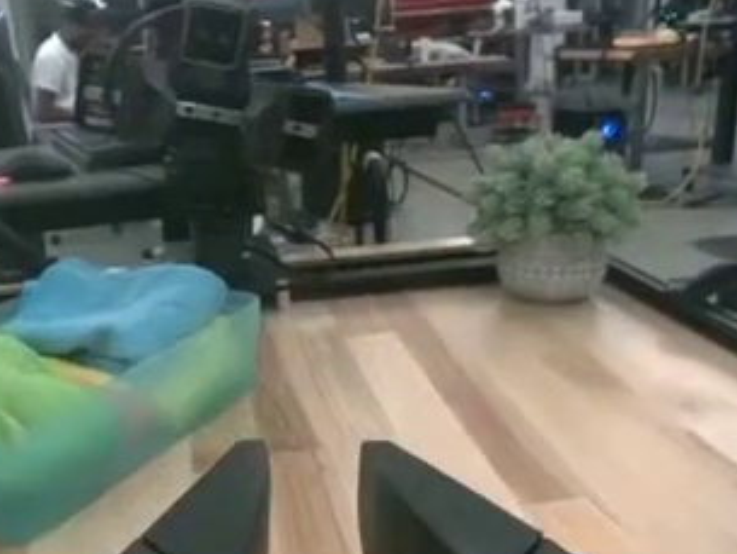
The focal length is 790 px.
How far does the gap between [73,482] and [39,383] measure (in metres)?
0.070

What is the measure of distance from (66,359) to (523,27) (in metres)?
4.697

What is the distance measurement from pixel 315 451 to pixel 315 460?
11 mm

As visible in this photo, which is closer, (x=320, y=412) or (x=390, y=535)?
(x=390, y=535)

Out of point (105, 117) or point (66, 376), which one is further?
point (105, 117)

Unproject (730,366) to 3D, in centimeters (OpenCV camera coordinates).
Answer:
(25.3, 6.5, 60.2)

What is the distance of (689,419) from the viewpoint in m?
0.524

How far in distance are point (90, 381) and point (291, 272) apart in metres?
0.356

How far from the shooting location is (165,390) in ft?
1.527

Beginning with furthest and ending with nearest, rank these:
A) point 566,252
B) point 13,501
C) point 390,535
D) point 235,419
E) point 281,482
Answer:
point 566,252, point 235,419, point 281,482, point 13,501, point 390,535

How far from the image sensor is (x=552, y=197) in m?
0.696

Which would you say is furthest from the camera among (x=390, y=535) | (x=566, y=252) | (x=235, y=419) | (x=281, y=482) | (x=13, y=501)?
(x=566, y=252)

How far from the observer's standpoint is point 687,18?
4756 mm

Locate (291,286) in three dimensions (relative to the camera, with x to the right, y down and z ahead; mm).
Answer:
(-79, 10, 775)

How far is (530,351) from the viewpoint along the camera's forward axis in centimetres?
63.0

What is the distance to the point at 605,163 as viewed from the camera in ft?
2.361

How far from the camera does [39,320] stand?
0.512 meters

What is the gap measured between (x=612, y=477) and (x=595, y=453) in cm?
2.7

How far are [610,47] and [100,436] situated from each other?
4874 mm

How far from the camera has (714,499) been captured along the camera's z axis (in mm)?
437

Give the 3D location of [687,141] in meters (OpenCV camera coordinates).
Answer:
(1.825, -0.777, 5.018)

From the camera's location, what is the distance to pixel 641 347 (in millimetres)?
639

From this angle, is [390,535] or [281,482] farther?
[281,482]
